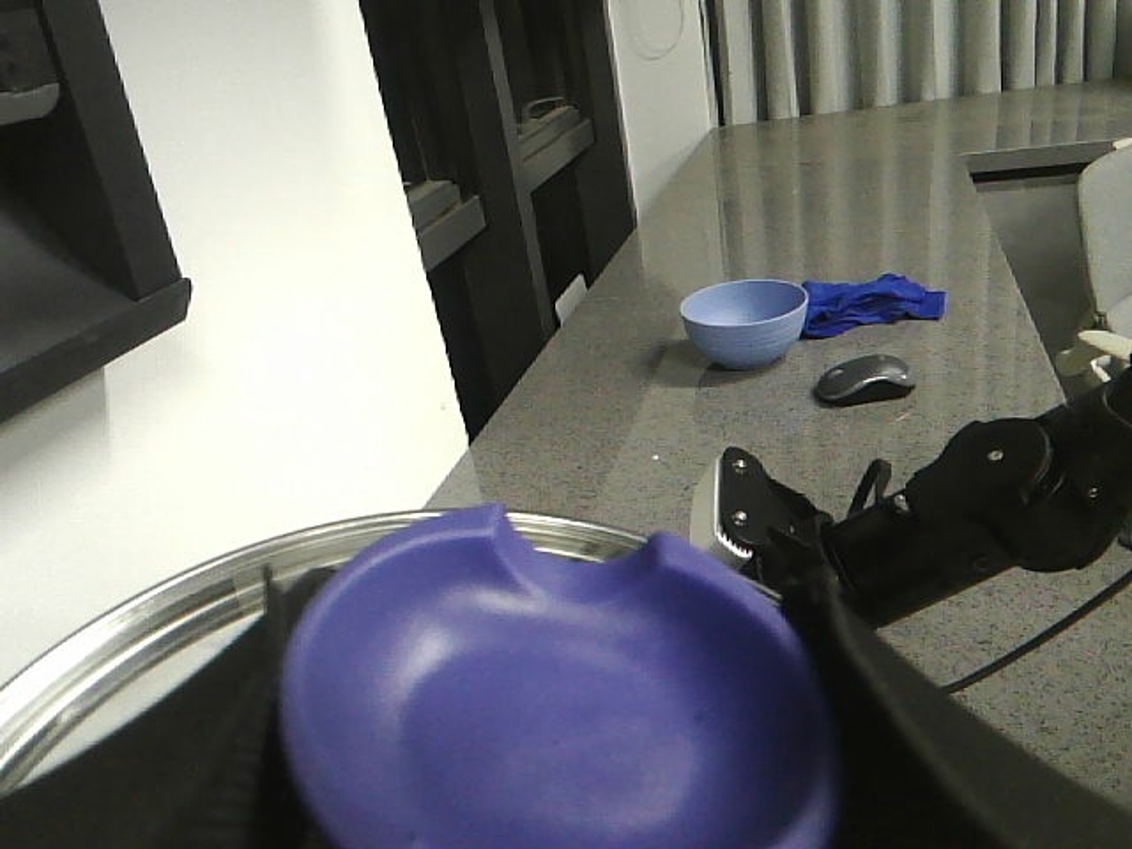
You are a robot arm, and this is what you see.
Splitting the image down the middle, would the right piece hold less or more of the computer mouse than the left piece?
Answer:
more
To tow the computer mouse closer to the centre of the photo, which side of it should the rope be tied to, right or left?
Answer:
left
